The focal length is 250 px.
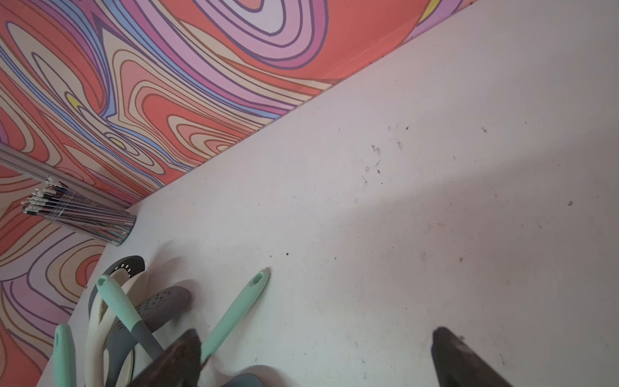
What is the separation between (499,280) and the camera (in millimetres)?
164

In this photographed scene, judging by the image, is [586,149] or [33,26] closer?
[586,149]

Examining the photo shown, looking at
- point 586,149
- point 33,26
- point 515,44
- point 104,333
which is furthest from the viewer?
point 33,26

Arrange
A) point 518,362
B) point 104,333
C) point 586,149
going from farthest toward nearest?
point 104,333 → point 586,149 → point 518,362

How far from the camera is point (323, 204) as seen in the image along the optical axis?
11.70 inches

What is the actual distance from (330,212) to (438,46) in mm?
235

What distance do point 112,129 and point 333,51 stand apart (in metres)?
0.523

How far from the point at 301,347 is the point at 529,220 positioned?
206mm

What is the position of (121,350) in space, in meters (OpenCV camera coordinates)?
(-0.221, 0.173, 0.292)

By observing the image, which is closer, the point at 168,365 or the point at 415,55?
the point at 168,365

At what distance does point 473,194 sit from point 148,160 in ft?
2.344

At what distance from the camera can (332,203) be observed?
0.290 meters

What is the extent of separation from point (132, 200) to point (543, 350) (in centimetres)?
96.7

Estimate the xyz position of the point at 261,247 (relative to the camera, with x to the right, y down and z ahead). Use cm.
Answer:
(-6.4, 6.7, 33.0)

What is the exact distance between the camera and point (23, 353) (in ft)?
1.924

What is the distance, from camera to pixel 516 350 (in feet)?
0.469

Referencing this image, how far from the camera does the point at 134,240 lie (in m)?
0.623

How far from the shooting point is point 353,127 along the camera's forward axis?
13.08 inches

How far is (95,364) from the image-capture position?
0.299m

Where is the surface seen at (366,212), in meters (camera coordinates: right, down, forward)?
(0.059, 0.018, 0.255)

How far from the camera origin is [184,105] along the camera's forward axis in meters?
0.513

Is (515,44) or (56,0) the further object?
(56,0)

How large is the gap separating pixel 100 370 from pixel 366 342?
32.4cm
